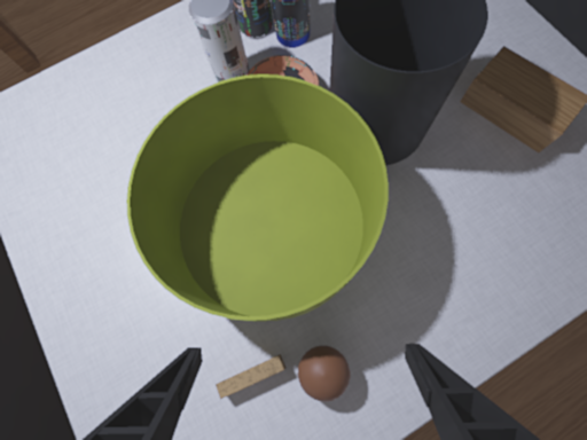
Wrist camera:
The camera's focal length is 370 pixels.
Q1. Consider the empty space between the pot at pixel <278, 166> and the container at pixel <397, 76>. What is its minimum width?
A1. 1.2 centimetres

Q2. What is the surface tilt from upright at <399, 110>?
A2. 0°

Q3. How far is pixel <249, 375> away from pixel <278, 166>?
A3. 26.4 centimetres

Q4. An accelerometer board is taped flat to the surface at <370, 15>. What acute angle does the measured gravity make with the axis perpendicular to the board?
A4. 90°

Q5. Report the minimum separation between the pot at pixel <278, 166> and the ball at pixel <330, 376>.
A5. 3.7 centimetres

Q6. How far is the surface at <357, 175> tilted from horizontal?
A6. 88°

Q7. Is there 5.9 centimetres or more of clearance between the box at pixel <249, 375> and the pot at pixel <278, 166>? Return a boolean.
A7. false

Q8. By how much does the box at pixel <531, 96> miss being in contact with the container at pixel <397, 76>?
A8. 5.3 centimetres

